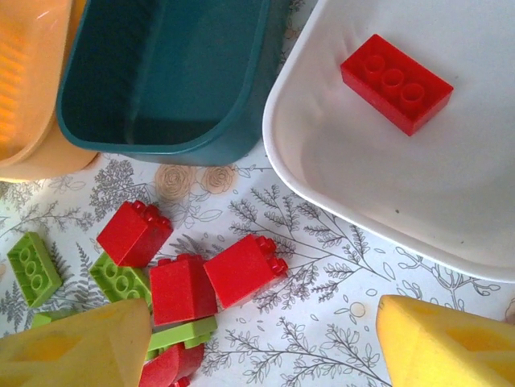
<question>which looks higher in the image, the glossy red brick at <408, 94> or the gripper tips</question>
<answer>the glossy red brick at <408, 94></answer>
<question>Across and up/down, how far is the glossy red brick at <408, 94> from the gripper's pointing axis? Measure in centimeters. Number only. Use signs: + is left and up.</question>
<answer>-9.0, 4.6</answer>
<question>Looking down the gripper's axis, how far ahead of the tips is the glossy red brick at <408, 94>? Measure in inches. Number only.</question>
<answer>5.0</answer>
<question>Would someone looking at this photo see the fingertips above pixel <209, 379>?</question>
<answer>yes</answer>
